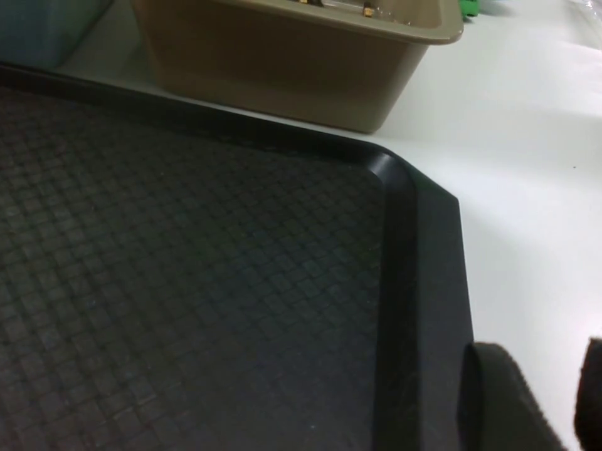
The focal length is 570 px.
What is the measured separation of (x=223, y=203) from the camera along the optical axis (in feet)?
1.09

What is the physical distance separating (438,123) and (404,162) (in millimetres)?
103

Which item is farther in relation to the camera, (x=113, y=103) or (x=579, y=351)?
(x=113, y=103)

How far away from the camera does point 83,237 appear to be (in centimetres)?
29.6

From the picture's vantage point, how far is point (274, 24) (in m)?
0.35

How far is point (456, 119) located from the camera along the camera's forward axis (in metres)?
0.46

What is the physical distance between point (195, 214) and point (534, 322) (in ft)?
0.64

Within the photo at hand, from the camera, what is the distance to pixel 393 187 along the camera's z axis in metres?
0.36

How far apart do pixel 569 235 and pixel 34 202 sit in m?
0.32

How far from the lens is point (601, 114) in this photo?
504 millimetres

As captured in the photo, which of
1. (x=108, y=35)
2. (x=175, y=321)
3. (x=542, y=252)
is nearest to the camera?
(x=175, y=321)

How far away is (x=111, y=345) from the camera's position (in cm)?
25.0

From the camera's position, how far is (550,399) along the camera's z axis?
0.859 ft

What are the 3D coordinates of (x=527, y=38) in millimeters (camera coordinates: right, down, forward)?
(250, -207, 621)

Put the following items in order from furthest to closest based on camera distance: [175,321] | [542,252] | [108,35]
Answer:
[108,35], [542,252], [175,321]

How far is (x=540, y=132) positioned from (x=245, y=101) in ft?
0.80

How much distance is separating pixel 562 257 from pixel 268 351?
20.0cm

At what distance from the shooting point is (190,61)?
392 millimetres

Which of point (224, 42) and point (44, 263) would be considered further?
point (224, 42)

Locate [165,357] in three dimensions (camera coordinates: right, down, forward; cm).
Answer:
(-5.8, 5.7, 25.0)

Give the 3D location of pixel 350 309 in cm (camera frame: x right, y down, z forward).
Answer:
(2.5, 4.3, 28.5)

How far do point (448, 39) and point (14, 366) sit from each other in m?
0.28

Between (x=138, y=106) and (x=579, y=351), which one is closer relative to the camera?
(x=579, y=351)
